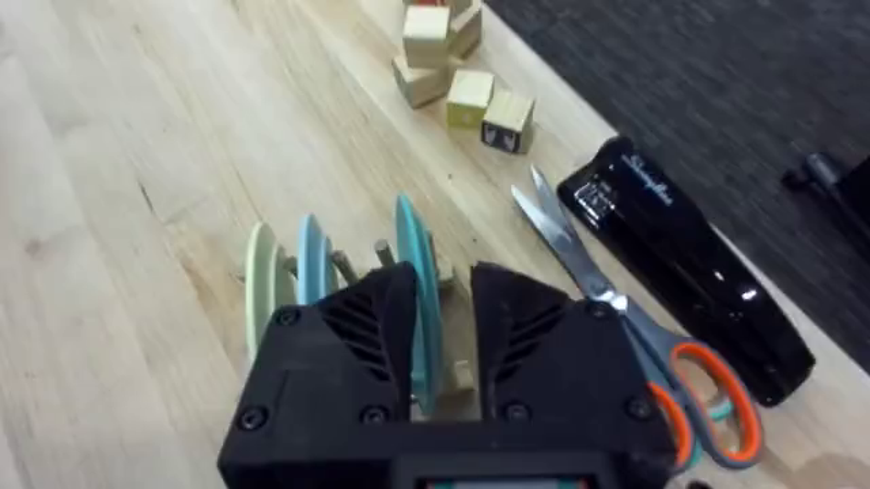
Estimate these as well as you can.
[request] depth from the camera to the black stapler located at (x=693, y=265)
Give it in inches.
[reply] Roughly 11.1 in.
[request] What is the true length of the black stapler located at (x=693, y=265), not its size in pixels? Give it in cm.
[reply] Roughly 17.0 cm.
